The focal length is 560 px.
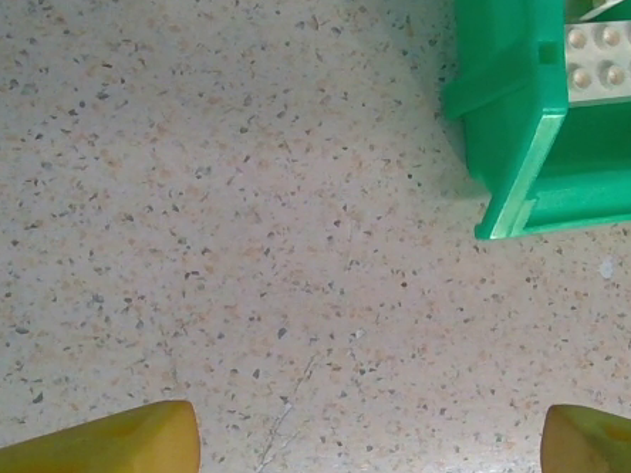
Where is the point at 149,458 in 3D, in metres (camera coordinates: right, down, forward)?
(-0.022, 0.030, 0.077)

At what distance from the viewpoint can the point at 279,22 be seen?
22.2 centimetres

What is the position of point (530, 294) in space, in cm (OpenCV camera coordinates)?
(9.6, 2.6, 23.9)

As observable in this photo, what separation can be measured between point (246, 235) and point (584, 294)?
0.15 meters

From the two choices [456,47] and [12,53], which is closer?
[12,53]

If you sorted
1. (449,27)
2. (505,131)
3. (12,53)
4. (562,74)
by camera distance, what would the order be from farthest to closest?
(449,27) > (12,53) > (505,131) > (562,74)

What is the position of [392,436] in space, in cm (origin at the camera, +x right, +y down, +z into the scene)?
(3.3, 8.4, 23.1)

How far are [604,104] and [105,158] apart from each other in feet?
0.70

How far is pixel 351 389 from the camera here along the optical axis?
228mm

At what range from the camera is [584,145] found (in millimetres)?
239

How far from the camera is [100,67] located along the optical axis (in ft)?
0.70

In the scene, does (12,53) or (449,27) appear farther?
(449,27)

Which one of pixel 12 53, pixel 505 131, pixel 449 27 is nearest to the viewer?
pixel 505 131

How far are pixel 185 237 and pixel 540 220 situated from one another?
0.14 meters

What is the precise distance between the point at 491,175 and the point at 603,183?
41 mm

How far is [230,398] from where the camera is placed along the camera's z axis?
22.2cm

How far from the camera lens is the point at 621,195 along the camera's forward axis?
20.1cm

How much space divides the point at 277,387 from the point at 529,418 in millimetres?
113

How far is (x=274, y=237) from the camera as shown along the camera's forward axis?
223mm

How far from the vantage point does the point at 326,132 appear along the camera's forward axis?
0.739 ft

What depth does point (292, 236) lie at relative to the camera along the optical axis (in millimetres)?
224

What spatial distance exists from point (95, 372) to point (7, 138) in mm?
92

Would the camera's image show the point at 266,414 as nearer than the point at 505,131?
No
